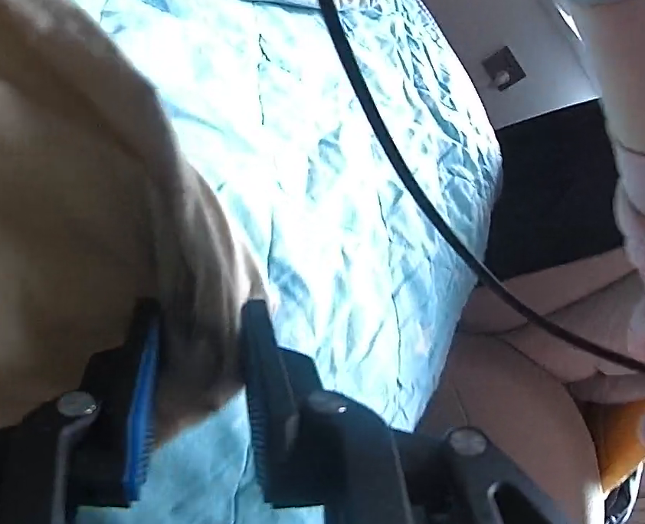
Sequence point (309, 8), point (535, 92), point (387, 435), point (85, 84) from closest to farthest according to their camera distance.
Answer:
point (387, 435), point (85, 84), point (309, 8), point (535, 92)

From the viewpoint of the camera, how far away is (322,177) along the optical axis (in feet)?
0.879

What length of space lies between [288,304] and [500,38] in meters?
0.991

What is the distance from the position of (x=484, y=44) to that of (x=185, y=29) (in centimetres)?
95.0

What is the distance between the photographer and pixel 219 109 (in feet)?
0.753

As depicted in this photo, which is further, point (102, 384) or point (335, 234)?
point (335, 234)

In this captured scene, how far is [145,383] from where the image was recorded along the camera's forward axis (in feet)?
0.287

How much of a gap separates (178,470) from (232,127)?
165mm

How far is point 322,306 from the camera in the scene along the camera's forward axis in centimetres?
23.8

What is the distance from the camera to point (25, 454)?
0.061m

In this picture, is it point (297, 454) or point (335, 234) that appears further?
point (335, 234)

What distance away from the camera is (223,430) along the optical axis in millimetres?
178

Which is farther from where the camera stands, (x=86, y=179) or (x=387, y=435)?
(x=86, y=179)

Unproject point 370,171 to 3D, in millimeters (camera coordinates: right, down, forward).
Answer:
(32, -57, 304)

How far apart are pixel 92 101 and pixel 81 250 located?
0.156 feet

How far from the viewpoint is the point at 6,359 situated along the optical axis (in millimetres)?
111

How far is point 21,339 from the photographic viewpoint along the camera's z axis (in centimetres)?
11.6

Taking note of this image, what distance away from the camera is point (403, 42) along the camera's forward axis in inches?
16.57

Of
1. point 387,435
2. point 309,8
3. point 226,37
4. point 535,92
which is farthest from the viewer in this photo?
point 535,92

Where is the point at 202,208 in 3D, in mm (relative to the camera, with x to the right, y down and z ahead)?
(-33, -15, 128)

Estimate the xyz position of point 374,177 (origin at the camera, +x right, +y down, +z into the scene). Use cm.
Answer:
(3.5, -5.4, 30.6)

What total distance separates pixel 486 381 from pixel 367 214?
0.347 metres
